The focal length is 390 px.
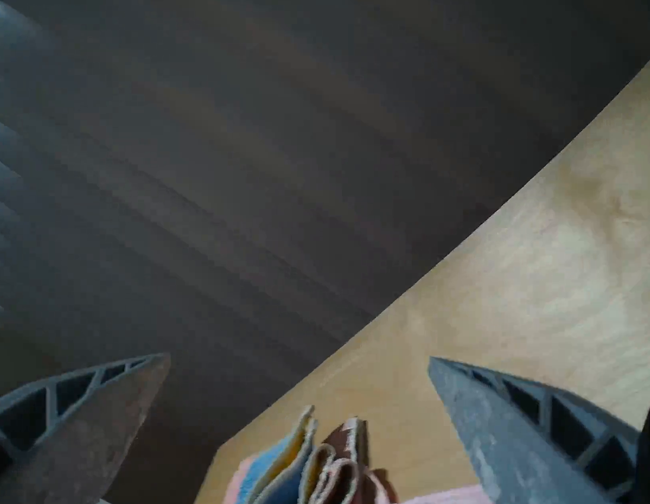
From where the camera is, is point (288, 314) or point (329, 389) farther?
point (288, 314)

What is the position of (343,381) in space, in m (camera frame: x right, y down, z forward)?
(0.022, 0.150, 0.447)

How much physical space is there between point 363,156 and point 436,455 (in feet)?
2.466

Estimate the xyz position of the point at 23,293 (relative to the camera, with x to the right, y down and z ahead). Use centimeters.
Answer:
(-147.1, 20.7, 168.6)

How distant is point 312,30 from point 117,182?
0.760 metres

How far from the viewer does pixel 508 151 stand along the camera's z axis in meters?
0.818

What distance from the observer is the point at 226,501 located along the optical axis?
0.367 metres

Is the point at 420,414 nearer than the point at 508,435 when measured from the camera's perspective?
No

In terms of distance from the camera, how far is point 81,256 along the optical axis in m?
1.392

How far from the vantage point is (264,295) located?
1263 mm

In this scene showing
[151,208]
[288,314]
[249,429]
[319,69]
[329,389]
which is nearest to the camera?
[329,389]

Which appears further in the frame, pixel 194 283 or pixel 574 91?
pixel 194 283

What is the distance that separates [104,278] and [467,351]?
1508 millimetres

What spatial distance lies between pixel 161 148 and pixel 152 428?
5.747 ft

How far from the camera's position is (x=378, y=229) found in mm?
1016

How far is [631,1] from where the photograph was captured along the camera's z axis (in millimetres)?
579

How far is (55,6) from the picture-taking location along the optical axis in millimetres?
842

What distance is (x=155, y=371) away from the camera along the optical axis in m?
0.098

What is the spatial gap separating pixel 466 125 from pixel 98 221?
1180 millimetres

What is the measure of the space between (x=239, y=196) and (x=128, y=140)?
360mm

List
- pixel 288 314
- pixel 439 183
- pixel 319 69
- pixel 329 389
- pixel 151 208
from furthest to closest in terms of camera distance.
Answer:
pixel 288 314
pixel 151 208
pixel 439 183
pixel 319 69
pixel 329 389

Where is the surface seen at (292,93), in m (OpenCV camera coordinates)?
(-0.071, -0.356, 0.857)

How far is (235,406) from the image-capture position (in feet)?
5.711
